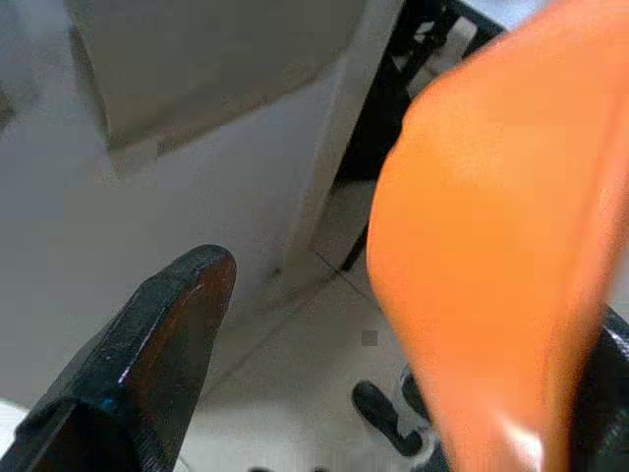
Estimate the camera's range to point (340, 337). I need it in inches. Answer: The depth is 36.4 in.
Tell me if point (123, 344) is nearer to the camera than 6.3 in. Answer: Yes.
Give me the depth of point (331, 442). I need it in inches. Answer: That's 32.1 in.
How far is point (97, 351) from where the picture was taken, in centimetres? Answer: Around 6.4 cm.
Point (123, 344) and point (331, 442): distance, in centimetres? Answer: Straight line: 85.5 cm.
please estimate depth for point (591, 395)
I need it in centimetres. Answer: Looks like 6.3 cm.
